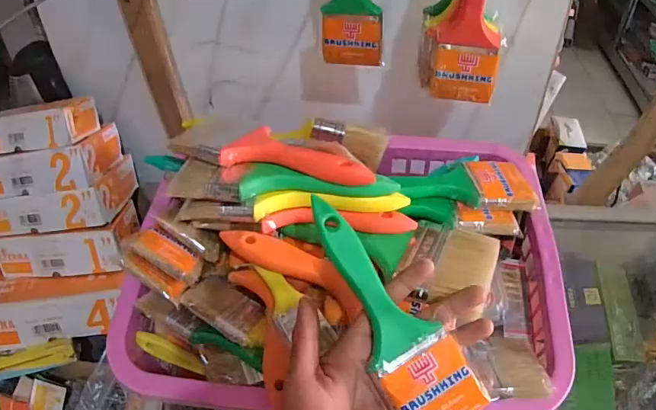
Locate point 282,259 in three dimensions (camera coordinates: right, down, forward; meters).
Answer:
(-0.038, 0.045, 0.391)

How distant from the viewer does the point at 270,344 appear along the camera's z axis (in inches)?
14.19

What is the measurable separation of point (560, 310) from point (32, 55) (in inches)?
31.96

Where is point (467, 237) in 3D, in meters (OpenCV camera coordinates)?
(0.122, 0.028, 0.398)

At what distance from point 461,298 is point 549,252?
157 mm

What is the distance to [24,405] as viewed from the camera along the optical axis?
1.545ft

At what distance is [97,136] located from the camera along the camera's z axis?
59.5 cm

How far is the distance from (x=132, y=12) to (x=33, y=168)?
246 millimetres

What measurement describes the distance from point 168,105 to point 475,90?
40.3 cm

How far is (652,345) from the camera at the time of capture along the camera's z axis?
0.63m

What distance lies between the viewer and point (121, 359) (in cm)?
37.0

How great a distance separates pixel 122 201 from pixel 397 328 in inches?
18.64

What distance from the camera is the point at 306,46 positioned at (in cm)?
56.4

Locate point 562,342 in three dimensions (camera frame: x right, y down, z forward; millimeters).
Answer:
(203, 118, 359)

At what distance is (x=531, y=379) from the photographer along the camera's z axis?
0.34 m

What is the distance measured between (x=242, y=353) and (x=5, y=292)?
0.42m

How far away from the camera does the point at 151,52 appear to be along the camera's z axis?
1.800ft

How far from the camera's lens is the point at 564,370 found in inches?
13.48
